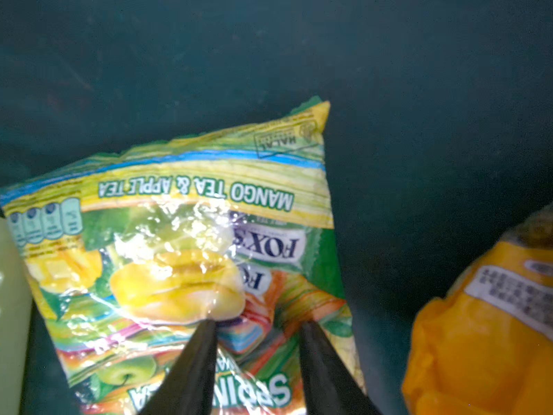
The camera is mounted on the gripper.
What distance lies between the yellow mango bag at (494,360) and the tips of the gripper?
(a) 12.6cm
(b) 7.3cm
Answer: (b) 7.3cm
